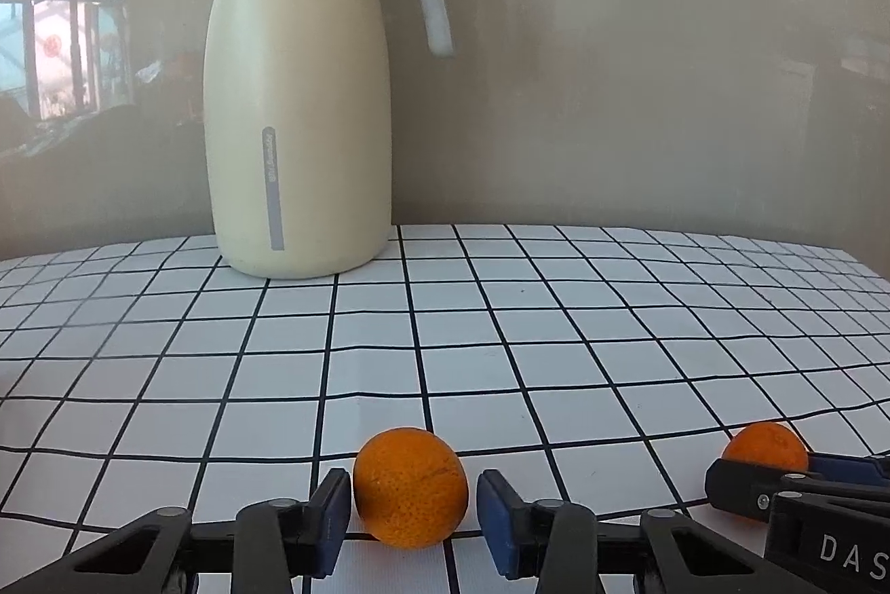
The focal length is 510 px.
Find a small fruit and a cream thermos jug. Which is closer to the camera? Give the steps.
Small fruit: at (412, 491), depth ≈ 14.1 cm
Cream thermos jug: at (295, 69), depth ≈ 26.0 cm
Comparison: 14.1 < 26.0
Closer to the camera: small fruit
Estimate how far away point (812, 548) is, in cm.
8.7
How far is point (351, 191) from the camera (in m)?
0.314
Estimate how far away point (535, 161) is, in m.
0.431
